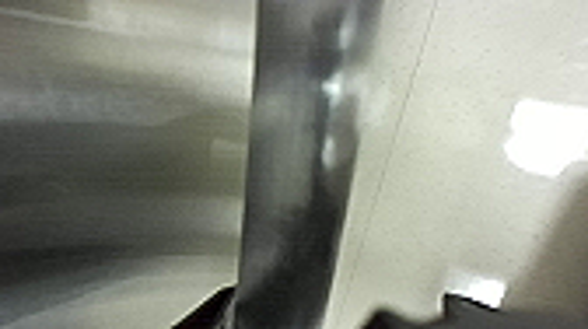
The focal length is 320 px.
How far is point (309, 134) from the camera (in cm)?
8.4
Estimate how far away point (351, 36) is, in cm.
8.4
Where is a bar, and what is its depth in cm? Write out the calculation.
Location: (292, 166)
Edge pixels: (250, 158), (351, 169)
Span in the image = √((351 − 250)² + (169 − 158)²) = 102 px
Real span ≈ 2.9 cm
Distance = focal length × real span / span in the image = 320 × 2.9 / 102 = 9.1 cm
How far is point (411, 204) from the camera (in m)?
0.824
